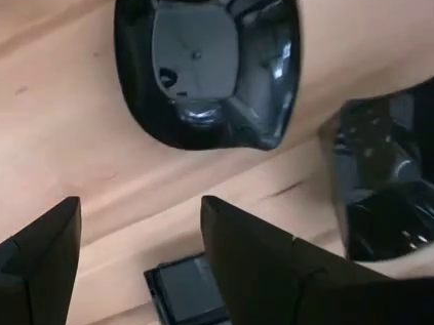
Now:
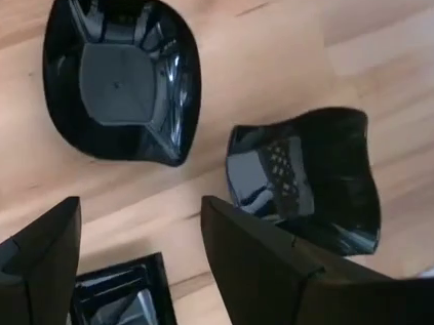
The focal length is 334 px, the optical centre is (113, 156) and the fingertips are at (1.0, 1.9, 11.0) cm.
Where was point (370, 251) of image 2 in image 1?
out of view
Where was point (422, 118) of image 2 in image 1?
out of view
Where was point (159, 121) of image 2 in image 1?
[248, 95]
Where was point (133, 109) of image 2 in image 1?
[215, 82]
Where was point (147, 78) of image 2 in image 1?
[230, 41]
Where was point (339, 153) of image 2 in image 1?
out of view
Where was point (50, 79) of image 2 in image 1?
[124, 56]
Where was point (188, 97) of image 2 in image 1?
[287, 64]
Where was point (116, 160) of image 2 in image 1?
[196, 148]
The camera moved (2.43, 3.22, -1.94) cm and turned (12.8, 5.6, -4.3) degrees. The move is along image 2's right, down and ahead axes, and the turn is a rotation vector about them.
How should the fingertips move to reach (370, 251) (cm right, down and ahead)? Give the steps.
Same point in image 1: out of view, so can't triangulate
Estimated depth ~ 18.7 cm
Right of the camera ~ 14.6 cm
Down from the camera ~ 5.5 cm
Offset = (right, down, depth) - fingertips = (14.6, 5.5, 18.7) - (1.0, 1.9, 11.0) = (13.6, 3.6, 7.7) cm
Would closing now pinch that exact spot? no
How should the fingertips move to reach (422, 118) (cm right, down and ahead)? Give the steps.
Same point in image 1: out of view, so can't triangulate
Estimated depth ~ 22.5 cm
Right of the camera ~ 21.1 cm
Down from the camera ~ -2.6 cm
Offset = (right, down, depth) - fingertips = (21.1, -2.6, 22.5) - (1.0, 1.9, 11.0) = (20.1, -4.5, 11.5) cm
Would closing now pinch that exact spot? no
